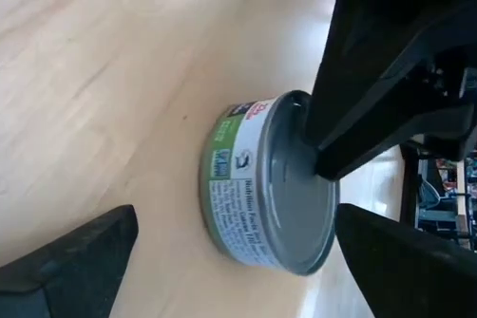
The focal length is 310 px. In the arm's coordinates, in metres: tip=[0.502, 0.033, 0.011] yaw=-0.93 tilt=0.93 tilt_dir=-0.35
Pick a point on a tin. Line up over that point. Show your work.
Tin: at (271, 185)
Going straight down, the gripper lands at: (187, 221)
Error right in the image ≈ 0.016 m
Error up in the image ≈ 0.014 m
Image right, in the arm's axes = (cos(yaw), sin(yaw)) = (cos(-0.93), sin(-0.93)) = (0.598, -0.802)
Image up, in the arm's axes = (-sin(yaw), cos(yaw)) = (0.802, 0.598)
Move = error right × image right + error up × image up = 0.016 × (0.598, -0.802) + 0.014 × (0.802, 0.598) = (0.021, -0.004) m
Goal = tip + move = (0.502, 0.033) + (0.021, -0.004) = (0.523, 0.029) m
Distance to move = √(0.021² + (-0.004)²) = 0.021 m
Lined up before the move (within 0.02 m)? 0.021 ≥ 0.02, so no
